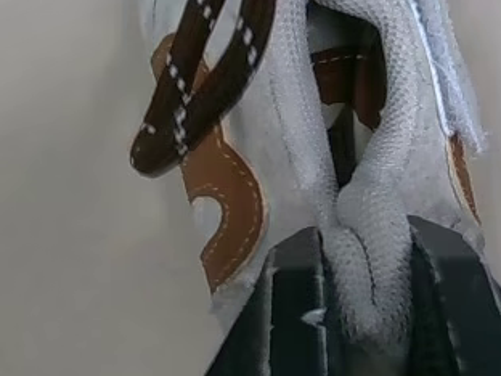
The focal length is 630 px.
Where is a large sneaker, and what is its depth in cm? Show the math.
Location: (312, 105)
Endpoints: (144, 123), (476, 115)
Size in pixels = sqrt((476 - 144)**2 + (123 - 115)**2) = 332 px
Physical size ~ 6.0 cm
Depth = focal length * physical size / size in pixels = 630 * 6.0 / 332 = 11.4 cm
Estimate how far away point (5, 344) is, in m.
0.129
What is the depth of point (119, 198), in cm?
14.9
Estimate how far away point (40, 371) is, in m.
0.126
